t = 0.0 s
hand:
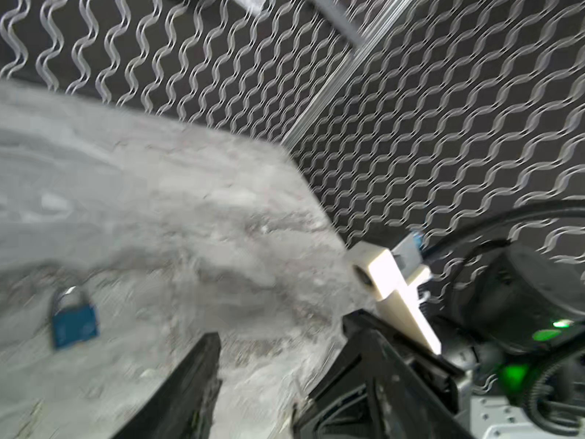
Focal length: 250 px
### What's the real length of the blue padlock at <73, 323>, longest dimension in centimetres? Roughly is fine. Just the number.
7

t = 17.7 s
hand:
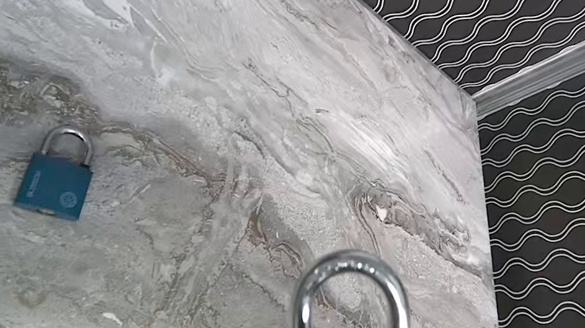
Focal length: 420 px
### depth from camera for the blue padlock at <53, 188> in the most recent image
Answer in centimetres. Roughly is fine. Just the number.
28

